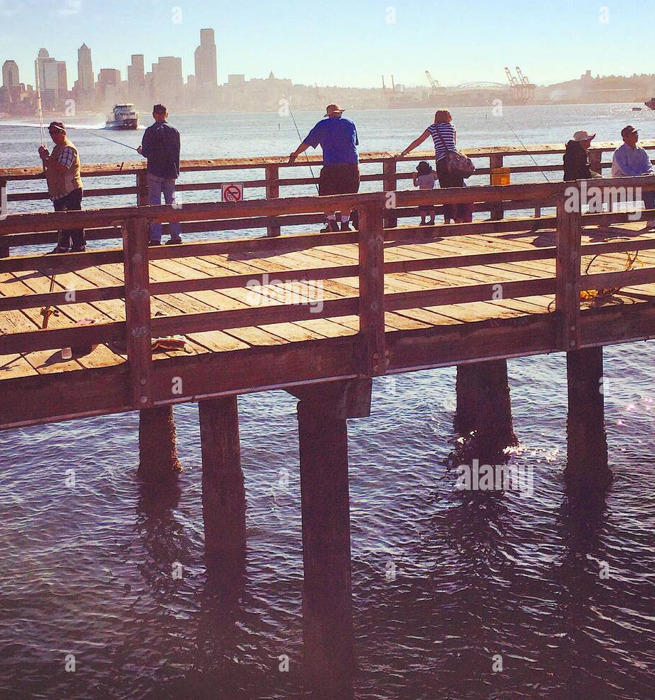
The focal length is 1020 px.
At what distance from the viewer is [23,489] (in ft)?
47.2

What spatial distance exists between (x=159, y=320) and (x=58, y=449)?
9946mm

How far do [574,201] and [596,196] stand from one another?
0.69 meters

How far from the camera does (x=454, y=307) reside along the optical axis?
8947 mm

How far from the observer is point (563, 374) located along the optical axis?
20.6 m

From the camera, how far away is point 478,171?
1474 centimetres

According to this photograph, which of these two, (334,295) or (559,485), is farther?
(559,485)

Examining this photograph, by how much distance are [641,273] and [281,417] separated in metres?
9.64

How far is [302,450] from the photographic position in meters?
8.47

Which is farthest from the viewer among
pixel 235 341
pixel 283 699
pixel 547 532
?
pixel 547 532

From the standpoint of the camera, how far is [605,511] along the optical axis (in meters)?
12.8

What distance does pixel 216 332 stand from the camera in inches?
323

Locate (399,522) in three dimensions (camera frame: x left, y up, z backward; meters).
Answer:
(-0.91, -2.18, -12.95)

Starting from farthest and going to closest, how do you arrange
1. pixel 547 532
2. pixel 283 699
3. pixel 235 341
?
pixel 547 532
pixel 283 699
pixel 235 341

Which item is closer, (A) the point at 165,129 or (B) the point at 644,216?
(B) the point at 644,216

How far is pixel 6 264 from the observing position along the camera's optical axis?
269 inches

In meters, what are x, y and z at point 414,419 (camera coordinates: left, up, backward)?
(-1.47, -1.18, -17.33)

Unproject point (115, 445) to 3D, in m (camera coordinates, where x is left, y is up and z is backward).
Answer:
(3.42, -1.54, -16.32)

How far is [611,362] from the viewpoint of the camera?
21.1m

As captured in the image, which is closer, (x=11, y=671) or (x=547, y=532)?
(x=11, y=671)

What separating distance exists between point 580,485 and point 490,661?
360 cm

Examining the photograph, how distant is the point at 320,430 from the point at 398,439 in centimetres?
814

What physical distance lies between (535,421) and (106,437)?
7.10 m
